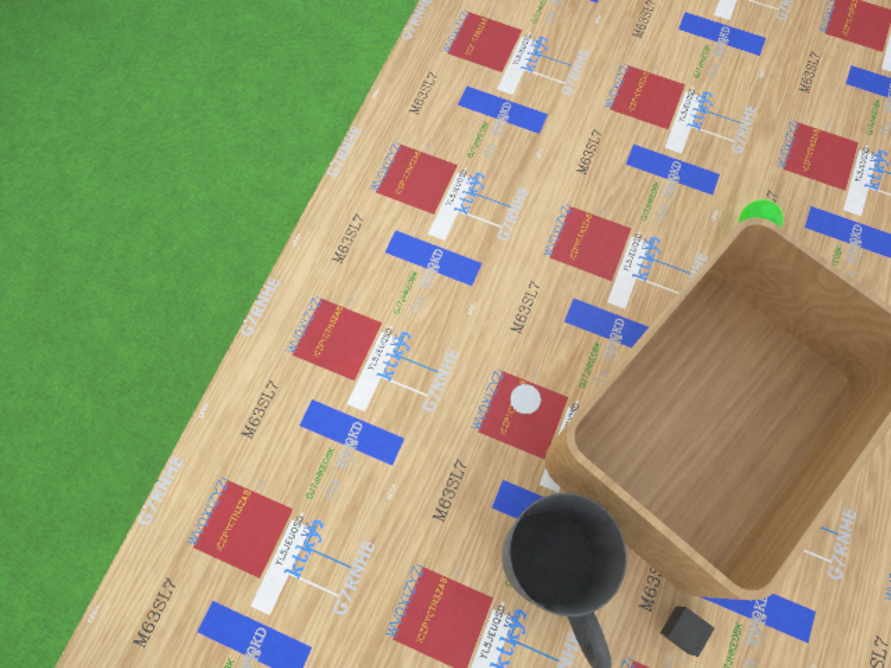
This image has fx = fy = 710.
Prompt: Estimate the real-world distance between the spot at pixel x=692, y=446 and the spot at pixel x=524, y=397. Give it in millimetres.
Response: 138 mm

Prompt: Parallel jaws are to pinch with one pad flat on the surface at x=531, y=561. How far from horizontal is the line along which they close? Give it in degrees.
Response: 90°

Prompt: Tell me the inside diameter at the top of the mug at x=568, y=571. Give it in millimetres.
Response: 73 mm

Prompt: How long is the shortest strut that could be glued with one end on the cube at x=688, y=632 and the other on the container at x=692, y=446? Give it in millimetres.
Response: 11 mm

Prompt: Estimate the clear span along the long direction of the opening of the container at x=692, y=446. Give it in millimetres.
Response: 221 mm

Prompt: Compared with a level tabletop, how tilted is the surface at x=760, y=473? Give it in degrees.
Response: 0°

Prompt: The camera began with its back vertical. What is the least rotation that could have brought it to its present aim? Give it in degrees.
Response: 71°

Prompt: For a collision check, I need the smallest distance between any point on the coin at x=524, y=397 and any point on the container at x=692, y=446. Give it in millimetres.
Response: 27 mm

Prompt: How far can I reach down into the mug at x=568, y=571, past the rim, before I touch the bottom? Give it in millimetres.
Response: 93 mm

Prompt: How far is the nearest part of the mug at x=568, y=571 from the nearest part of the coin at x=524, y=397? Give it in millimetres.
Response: 77 mm

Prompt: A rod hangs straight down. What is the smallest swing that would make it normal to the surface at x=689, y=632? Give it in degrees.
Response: 0°

